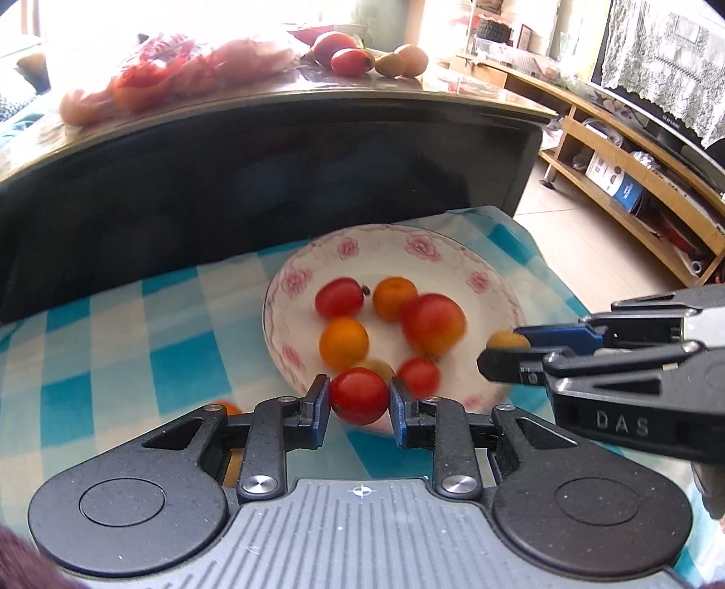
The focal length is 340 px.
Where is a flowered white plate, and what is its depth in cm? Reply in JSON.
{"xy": [368, 254], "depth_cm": 27.6}
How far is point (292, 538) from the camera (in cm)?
4.6
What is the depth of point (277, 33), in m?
0.236
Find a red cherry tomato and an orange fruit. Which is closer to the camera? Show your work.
Red cherry tomato: pixel (358, 391), depth ≈ 13.4 cm
Orange fruit: pixel (343, 340), depth ≈ 19.8 cm
Comparison: 13.4 < 19.8
Closer to the camera: red cherry tomato
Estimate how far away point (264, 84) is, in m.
0.204
